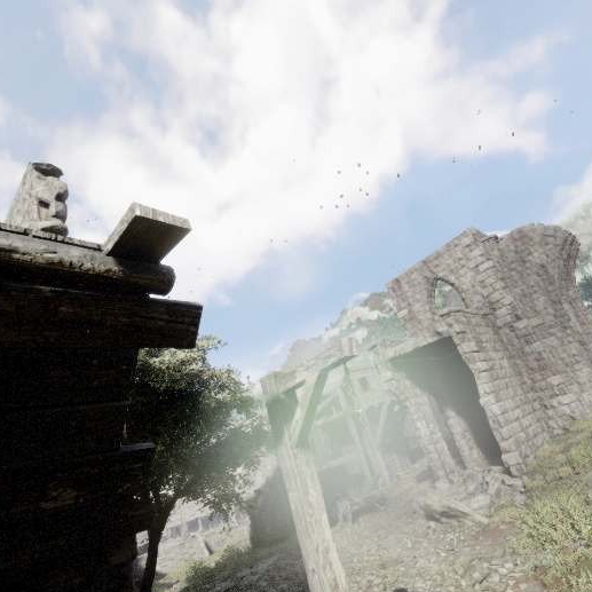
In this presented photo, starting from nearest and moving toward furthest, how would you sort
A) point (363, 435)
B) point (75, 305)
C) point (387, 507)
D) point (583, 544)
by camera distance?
point (75, 305)
point (583, 544)
point (387, 507)
point (363, 435)

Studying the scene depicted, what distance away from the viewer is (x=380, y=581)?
917 cm

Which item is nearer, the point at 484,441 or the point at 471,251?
the point at 484,441

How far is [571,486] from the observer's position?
32.2 ft

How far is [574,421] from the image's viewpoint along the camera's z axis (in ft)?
49.6

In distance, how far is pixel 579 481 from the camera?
32.7 feet

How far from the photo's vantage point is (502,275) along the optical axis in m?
18.2

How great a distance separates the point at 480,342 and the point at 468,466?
5.92 m

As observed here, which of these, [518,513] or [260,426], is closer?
[518,513]

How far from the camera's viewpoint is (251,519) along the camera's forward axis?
75.5ft

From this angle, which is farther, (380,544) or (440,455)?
(440,455)

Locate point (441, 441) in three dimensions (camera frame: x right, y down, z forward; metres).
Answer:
(6.39, 6.41, 15.62)

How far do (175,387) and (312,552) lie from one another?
808 centimetres

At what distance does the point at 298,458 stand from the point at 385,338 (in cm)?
1352

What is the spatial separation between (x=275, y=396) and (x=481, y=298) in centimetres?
1746

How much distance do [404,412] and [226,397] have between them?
775 inches

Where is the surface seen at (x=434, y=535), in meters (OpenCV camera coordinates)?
(4.17, 7.21, 10.59)

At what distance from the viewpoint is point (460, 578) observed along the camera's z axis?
7684mm

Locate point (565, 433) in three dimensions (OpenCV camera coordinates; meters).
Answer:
(11.73, 6.02, 15.38)

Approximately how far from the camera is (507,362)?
649 inches

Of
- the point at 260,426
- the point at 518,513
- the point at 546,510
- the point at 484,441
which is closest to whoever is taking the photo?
the point at 546,510

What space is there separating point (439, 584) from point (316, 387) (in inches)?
291

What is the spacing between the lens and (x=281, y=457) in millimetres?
4223
